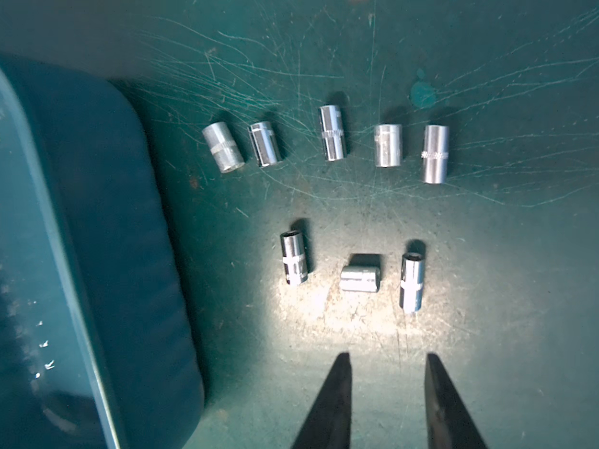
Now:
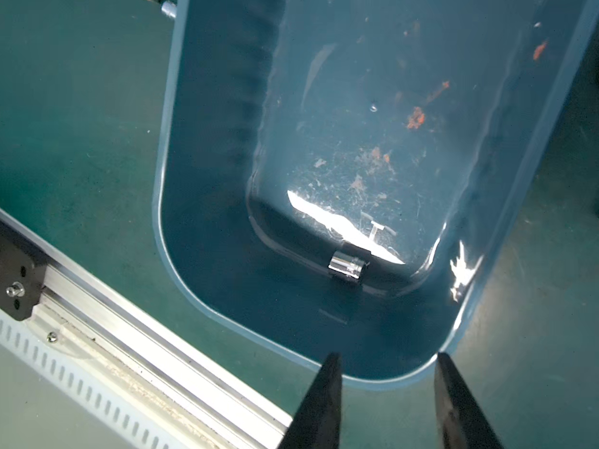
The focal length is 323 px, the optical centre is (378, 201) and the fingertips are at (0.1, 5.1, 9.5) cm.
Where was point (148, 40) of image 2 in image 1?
out of view
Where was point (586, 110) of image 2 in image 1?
[231, 193]
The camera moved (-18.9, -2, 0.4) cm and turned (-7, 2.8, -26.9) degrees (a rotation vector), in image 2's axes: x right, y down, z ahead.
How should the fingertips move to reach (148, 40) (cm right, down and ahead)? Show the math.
Same point in image 1: out of view, so can't triangulate
Depth by eye ≈ 22.0 cm
Right of the camera ≈ -15.7 cm
Down from the camera ≈ -10.3 cm
Offset = (right, down, depth) − fingertips = (-15.7, -10.3, 22.0) − (0.1, 5.1, 9.5) = (-15.8, -15.4, 12.5) cm
Between the fingers? no
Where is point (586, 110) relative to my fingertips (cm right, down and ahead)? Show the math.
Same point in image 1: (231, 193)
Lens distortion: small
With the camera's turn undone = (231, 193) rotated by (7, -2.8, 26.9) degrees = (238, 81)
Disparity in x = 238 − 586 = -348 px
Pixels from centre = 238 − 378 = -140 px
Depth = (focal length × move right − pixels from centre × move ahead) ÷ disparity = (323 × (-18.9) − (-140) × 0.4) ÷ (-348) = (-6104.7 − (-56)) ÷ (-348) = -6048.7 ÷ (-348) = 17.4 cm
Right of the camera ≈ 11.3 cm
Down from the camera ≈ -4.6 cm
Offset = (right, down, depth) − fingertips = (11.3, -4.6, 17.4) − (0.1, 5.1, 9.5) = (11.2, -9.7, 7.9) cm
Between the fingers? no
